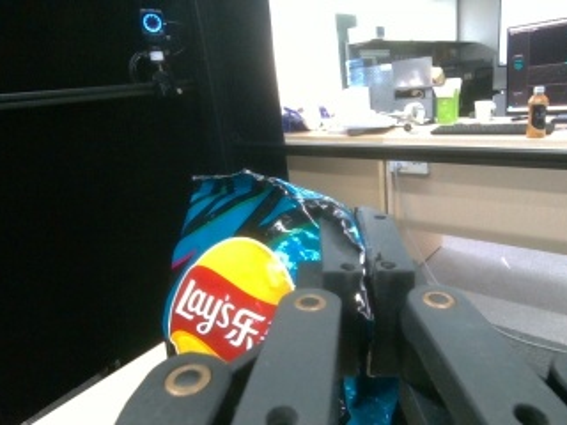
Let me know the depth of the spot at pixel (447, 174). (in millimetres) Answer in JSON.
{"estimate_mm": 1418}
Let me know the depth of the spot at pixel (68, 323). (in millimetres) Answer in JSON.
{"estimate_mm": 1240}
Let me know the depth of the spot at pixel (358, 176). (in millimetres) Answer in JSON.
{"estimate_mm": 1693}
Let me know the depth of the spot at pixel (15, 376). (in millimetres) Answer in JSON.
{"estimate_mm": 1158}
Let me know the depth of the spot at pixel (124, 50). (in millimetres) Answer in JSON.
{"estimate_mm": 1278}
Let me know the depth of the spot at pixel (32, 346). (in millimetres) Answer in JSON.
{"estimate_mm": 1180}
